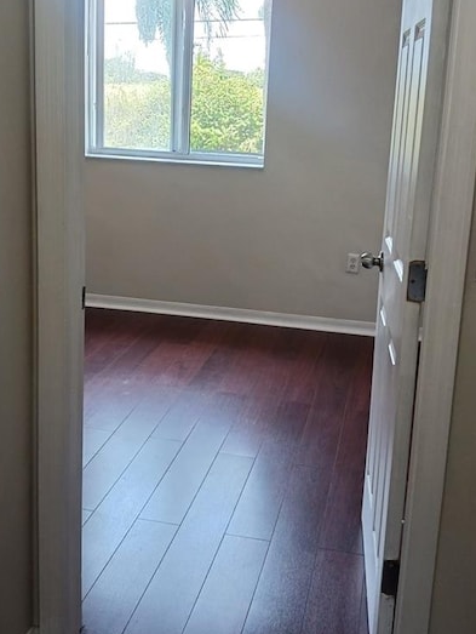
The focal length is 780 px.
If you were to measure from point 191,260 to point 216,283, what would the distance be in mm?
198

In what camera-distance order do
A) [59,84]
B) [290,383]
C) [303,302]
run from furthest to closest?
[303,302], [290,383], [59,84]

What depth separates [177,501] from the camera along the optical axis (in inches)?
106

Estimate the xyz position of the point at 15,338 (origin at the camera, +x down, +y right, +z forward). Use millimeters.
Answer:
(47, -487, 1693)

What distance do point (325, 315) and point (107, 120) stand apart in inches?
69.1

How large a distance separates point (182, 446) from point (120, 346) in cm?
120

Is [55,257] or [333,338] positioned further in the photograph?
[333,338]

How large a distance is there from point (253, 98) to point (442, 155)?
3.07 m

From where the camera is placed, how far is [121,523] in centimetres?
255

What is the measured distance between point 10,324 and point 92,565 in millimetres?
977

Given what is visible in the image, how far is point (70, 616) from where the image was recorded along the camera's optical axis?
6.51ft

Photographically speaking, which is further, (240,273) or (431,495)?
(240,273)

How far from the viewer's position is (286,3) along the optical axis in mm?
4118

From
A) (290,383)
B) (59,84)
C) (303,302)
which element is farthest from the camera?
(303,302)

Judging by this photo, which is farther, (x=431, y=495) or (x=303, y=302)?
(x=303, y=302)

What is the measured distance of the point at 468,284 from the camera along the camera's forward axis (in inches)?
61.3

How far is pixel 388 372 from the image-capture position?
2.03 metres

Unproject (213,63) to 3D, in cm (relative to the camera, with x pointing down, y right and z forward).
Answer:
(-146, -14, 441)

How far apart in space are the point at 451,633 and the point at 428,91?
1153 mm

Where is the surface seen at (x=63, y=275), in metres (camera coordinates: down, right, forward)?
(-0.09, -0.39, 1.73)

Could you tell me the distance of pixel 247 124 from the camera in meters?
4.46

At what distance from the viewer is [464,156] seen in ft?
4.88

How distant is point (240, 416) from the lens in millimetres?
3404
